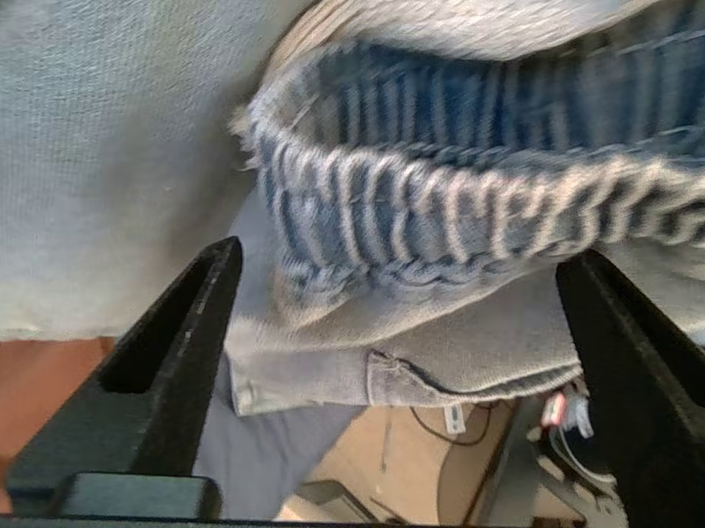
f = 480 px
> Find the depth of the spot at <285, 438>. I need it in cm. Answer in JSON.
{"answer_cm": 46.3}
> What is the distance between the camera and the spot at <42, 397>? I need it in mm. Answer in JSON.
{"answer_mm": 330}
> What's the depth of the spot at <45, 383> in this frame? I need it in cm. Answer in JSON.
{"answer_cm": 33.5}
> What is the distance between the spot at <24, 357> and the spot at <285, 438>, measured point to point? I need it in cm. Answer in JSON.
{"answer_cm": 23.4}
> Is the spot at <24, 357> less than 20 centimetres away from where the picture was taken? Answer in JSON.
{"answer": false}
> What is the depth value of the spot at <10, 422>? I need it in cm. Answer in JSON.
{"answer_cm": 31.5}
